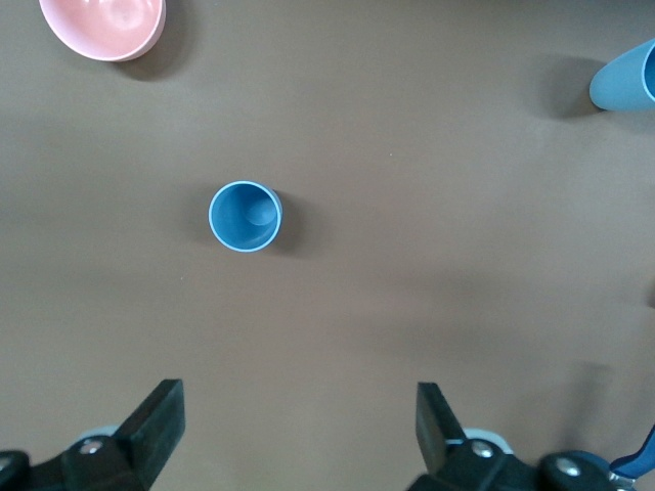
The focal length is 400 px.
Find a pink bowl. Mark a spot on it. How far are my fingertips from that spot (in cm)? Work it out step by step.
Where the fingertips would meet: at (303, 391), depth: about 16.4 cm
Pink bowl: at (103, 30), depth: about 48.0 cm
Forward = object depth - fingertip depth = 48.0 - 16.4 = 31.6 cm
Right of the fingertips: about -26.6 cm
Down from the fingertips: about -32.6 cm
Distance = sqrt(forward^2 + right^2 + down^2) = sqrt(31.6^2 + (-26.6)^2 + (-32.6)^2) = 52.6 cm
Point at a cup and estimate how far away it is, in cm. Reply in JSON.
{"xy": [244, 209], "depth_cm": 53.7}
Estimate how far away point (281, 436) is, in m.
0.616
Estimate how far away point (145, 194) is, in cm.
53.5
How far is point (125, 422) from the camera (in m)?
0.118
